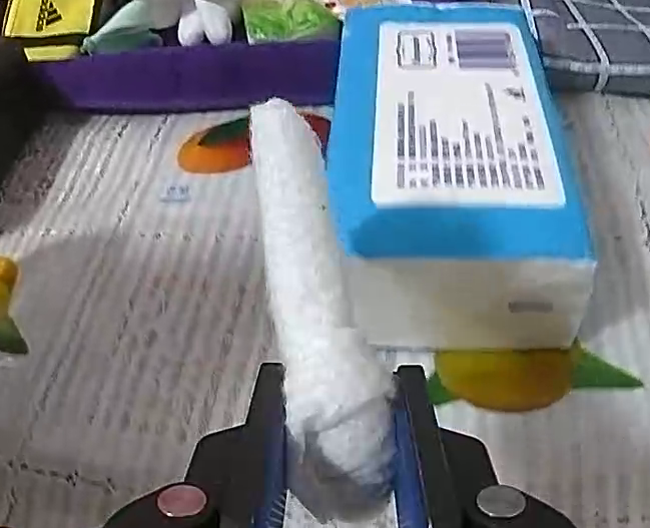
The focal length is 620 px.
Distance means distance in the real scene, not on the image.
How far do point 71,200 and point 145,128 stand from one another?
0.061 meters

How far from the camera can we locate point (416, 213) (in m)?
0.191

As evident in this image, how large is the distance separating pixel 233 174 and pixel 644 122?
21.7 centimetres

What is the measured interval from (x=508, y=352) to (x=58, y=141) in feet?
0.895

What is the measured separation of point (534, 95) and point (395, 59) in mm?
60

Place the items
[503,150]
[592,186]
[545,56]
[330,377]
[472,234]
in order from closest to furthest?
1. [330,377]
2. [472,234]
3. [503,150]
4. [592,186]
5. [545,56]

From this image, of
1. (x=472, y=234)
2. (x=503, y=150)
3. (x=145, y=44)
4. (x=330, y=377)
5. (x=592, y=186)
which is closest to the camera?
(x=330, y=377)

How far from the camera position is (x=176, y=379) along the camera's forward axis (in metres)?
0.228

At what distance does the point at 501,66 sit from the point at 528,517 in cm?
20.3

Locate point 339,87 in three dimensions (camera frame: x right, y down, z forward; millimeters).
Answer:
(5, -70, 240)

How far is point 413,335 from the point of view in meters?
0.217

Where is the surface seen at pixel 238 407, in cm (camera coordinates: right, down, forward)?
(-3.1, 5.1, 21.6)

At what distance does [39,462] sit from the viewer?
0.685 ft

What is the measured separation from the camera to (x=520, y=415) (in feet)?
0.664

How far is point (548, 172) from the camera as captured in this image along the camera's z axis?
0.197 m

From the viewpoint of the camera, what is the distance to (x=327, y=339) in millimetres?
123

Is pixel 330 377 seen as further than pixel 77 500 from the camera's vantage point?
No

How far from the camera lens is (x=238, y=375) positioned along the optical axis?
0.741 ft

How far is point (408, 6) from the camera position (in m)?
0.273

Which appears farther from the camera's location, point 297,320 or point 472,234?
point 472,234

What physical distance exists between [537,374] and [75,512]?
0.568 feet

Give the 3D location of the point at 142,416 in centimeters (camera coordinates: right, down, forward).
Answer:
(-6.8, 5.7, 21.9)

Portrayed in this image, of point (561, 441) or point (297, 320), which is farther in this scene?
point (561, 441)
